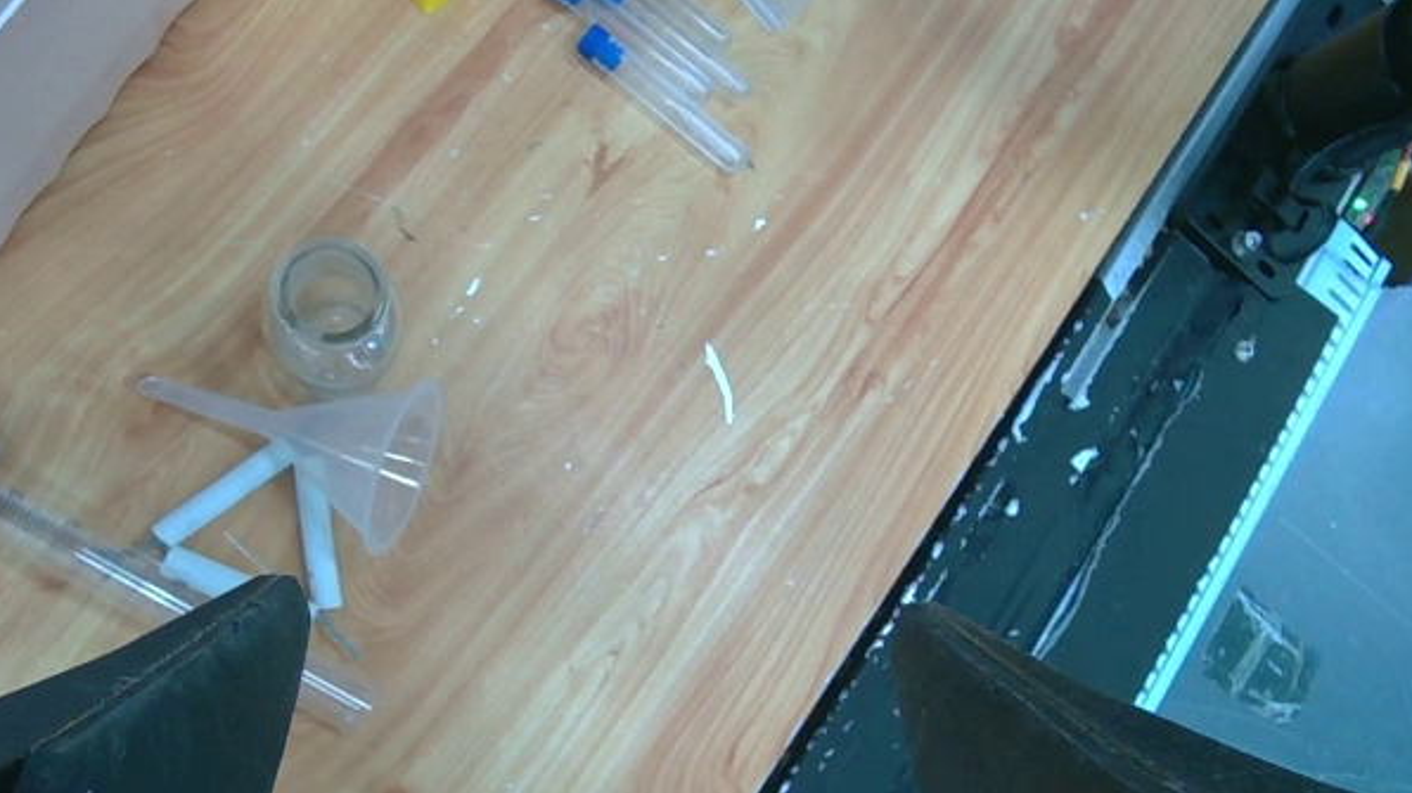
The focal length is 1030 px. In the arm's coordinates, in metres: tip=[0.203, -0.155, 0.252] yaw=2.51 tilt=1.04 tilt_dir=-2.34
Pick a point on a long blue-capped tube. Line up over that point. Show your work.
Long blue-capped tube: at (626, 67)
Where the gripper would land: (455, 625)
Offset right in the image ≈ 0.060 m
Offset up in the image ≈ 0.231 m
Image right, in the arm's axes = (cos(yaw), sin(yaw)) = (cos(2.51), sin(2.51)) = (-0.807, 0.590)
Image up, in the arm's axes = (-sin(yaw), cos(yaw)) = (-0.590, -0.807)
Move = offset right · image right + offset up · image up = 0.060 · (-0.807, 0.590) + 0.231 · (-0.590, -0.807) = (-0.185, -0.151) m
Target = tip + move = (0.203, -0.155) + (-0.185, -0.151) = (0.018, -0.306) m
Length of the move = √((-0.185)² + (-0.151)²) = 0.239 m
Lined up before moving (within 0.02 m)? 0.239 ≥ 0.02, so no
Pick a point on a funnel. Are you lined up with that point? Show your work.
Funnel: at (368, 436)
Where the gripper would land: (455, 625)
Offset right in the image ≈ -0.035 m
Offset up in the image ≈ 0.063 m
Image right, in the arm's axes = (cos(yaw), sin(yaw)) = (cos(2.51), sin(2.51)) = (-0.807, 0.590)
Image up, in the arm's axes = (-sin(yaw), cos(yaw)) = (-0.590, -0.807)
Move = offset right · image right + offset up · image up = -0.035 · (-0.807, 0.590) + 0.063 · (-0.590, -0.807) = (-0.009, -0.071) m
Target = tip + move = (0.203, -0.155) + (-0.009, -0.071) = (0.194, -0.226) m
Length of the move = √((-0.009)² + (-0.071)²) = 0.072 m
Lined up (within 0.02 m)? 0.072 ≥ 0.02, so no
